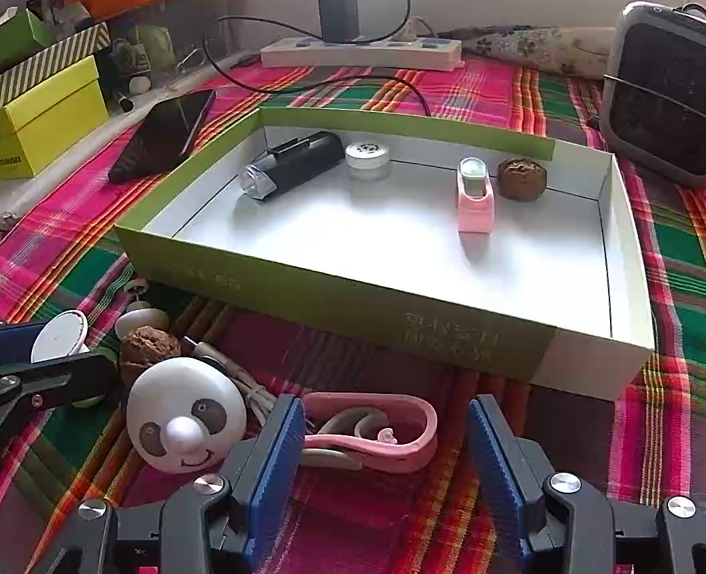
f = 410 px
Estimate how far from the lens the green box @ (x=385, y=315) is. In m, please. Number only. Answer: 0.146
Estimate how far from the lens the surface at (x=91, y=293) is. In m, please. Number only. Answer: 0.208
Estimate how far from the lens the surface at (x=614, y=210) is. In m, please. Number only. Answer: 0.182
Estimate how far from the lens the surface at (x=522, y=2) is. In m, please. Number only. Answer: 0.418
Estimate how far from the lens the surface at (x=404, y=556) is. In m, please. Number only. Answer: 0.108
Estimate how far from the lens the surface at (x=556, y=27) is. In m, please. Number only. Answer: 0.394
